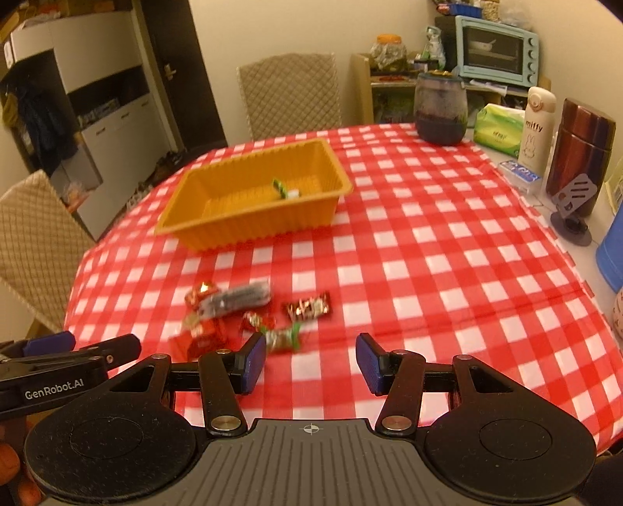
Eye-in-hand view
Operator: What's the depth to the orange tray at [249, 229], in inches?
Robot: 15.6 inches from the camera.
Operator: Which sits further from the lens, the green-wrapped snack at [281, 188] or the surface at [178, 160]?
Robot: The surface at [178, 160], it's more distant.
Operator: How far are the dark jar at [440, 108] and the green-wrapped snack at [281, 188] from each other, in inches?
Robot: Roughly 15.5 inches.
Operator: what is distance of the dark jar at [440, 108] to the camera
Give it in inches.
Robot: 20.0 inches.
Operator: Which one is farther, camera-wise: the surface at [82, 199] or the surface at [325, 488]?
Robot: The surface at [82, 199] is farther.
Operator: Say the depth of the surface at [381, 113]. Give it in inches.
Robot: I'd say 51.1 inches.
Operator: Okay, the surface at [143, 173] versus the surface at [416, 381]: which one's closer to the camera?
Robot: Going with the surface at [416, 381].
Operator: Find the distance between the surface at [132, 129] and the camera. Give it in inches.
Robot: It's roughly 85.9 inches from the lens.
